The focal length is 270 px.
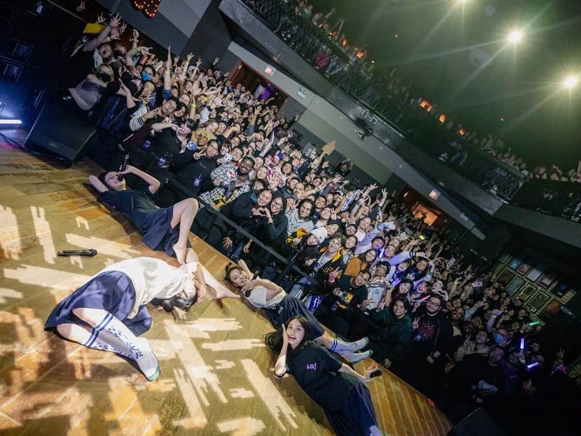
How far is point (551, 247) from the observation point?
8.30 meters

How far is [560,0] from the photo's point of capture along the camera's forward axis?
755 centimetres

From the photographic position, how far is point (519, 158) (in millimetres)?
11598

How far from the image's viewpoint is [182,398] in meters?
2.13

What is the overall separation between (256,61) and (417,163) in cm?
778

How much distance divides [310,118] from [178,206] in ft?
29.8

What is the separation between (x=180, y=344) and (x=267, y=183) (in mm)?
2855

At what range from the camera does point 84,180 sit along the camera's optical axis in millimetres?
3969

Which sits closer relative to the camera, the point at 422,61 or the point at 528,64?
the point at 528,64

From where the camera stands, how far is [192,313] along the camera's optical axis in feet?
9.99

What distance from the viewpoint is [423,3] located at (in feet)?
36.4

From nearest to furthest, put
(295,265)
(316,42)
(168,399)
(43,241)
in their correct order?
(168,399), (43,241), (295,265), (316,42)

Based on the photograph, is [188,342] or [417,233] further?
[417,233]

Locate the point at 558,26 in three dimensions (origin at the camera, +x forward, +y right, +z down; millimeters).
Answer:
(8295, 8225, -5888)

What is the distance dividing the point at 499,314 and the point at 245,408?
21.8ft

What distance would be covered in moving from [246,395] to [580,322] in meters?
9.03

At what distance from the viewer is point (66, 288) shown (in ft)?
7.69

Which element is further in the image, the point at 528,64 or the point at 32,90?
the point at 528,64

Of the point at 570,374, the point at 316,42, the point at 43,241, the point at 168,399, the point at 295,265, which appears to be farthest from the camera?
the point at 316,42

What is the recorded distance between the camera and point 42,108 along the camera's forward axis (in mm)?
3788

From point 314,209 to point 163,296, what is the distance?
3160 mm

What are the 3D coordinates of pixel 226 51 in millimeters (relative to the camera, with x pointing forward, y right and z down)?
(11027, -2551, -6675)

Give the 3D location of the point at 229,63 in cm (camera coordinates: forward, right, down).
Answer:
(1124, -247, -632)
